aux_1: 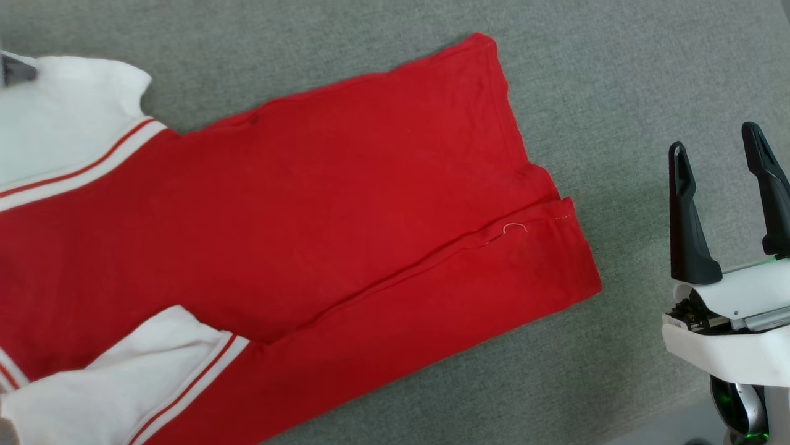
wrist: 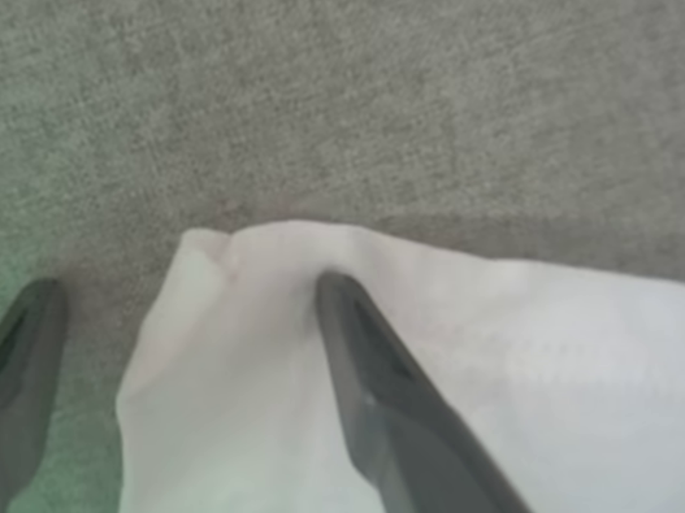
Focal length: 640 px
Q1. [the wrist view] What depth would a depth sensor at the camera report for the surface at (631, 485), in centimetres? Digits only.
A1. 10.9

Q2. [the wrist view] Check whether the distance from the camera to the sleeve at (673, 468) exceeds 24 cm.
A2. no

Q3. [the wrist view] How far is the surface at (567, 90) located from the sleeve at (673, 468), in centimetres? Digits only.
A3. 5.9

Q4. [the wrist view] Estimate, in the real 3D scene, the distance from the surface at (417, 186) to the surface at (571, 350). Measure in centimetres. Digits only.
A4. 3.3

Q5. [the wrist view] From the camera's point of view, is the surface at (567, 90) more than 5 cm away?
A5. yes

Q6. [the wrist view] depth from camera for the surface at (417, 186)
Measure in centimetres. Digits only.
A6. 10.1

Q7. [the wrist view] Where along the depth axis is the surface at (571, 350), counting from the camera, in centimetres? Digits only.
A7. 10.4

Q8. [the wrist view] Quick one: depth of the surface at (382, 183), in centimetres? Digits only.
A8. 10.0

